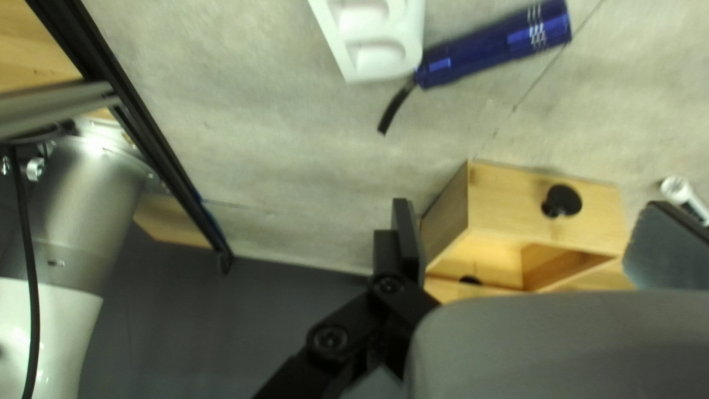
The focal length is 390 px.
Say the depth of the point at (442, 311).
=> 7.9cm or so.
Say the depth of the point at (29, 321).
=> 37.2cm or so.
Say the depth of the point at (188, 227).
=> 70.2cm or so.
Say the depth of the point at (488, 379).
=> 6.6cm or so.
Say the depth of the point at (627, 294).
=> 8.1cm or so.
Say the depth of the point at (437, 345).
=> 7.2cm or so.
What is the depth value of the point at (272, 21)?
=> Estimated at 25.3cm.
